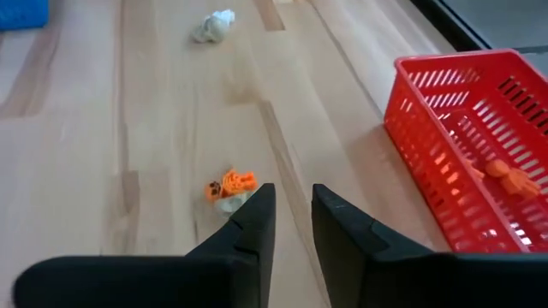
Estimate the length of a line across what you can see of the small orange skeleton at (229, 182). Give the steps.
Actual size ≈ 3.4 cm
Opposite edges: (204, 190), (254, 176)
Size in the image = √((254 − 204)² + (190 − 176)²) = 52 px
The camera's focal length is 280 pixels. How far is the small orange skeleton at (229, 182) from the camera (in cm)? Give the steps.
Distance = focal length × actual size / size in the image = 280 × 3.4 / 52 = 18.3 cm
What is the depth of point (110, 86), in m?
0.232
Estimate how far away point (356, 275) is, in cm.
6.6
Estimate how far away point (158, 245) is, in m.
0.168
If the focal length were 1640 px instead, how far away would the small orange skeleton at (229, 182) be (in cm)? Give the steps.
Distance = focal length × actual size / size in the image = 1640 × 3.4 / 52 = 107.2 cm
